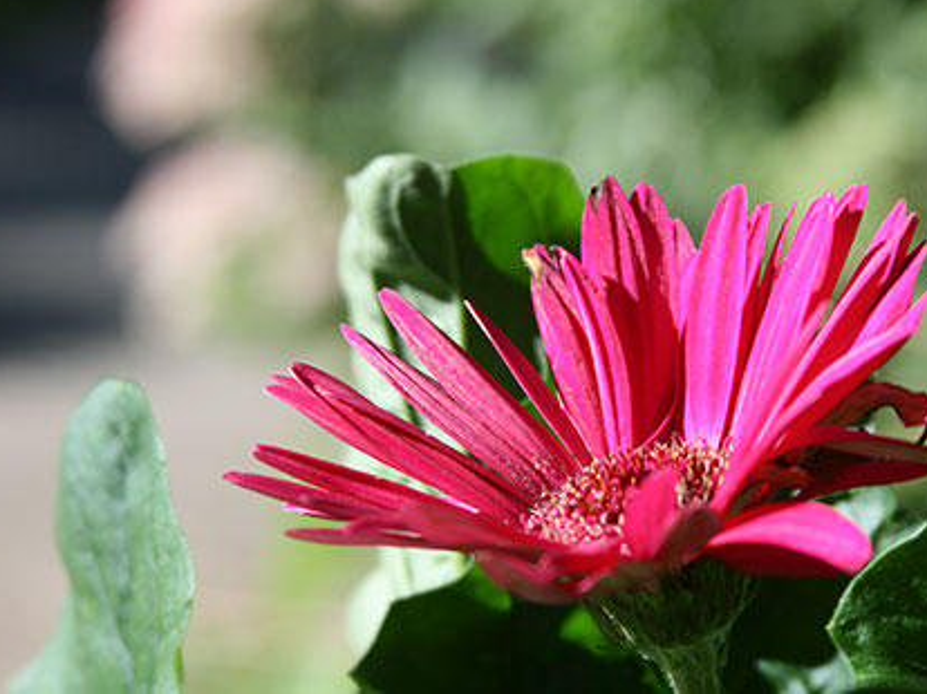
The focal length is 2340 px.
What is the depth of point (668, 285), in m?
0.277
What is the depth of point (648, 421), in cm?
27.9
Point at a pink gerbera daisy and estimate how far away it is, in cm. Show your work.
Position in the image: (643, 408)
Endpoints: (233, 482), (919, 321)
Size in the image = √((919 − 233)² + (482 − 321)²) = 705 px
True size ≈ 8.0 cm
Distance = focal length × true size / size in the image = 2340 × 8.0 / 705 = 26.6 cm
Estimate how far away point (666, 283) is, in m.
0.277
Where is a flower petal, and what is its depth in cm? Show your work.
Position in the image: (395, 442)
Endpoints: (274, 377), (520, 511)
Size in the image = √((520 − 274)² + (511 − 377)²) = 280 px
True size ≈ 3.1 cm
Distance = focal length × true size / size in the image = 2340 × 3.1 / 280 = 25.9 cm
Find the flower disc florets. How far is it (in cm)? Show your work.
Position in the image: (619, 484)
Endpoints: (525, 527), (728, 451)
Size in the image = √((728 − 525)² + (527 − 451)²) = 217 px
True size ≈ 2.6 cm
Distance = focal length × true size / size in the image = 2340 × 2.6 / 217 = 28.0 cm
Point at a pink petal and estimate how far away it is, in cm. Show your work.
Position in the image: (784, 323)
Endpoints: (740, 448), (829, 195)
Size in the image = √((829 − 740)² + (448 − 195)²) = 268 px
True size ≈ 2.9 cm
Distance = focal length × true size / size in the image = 2340 × 2.9 / 268 = 25.3 cm
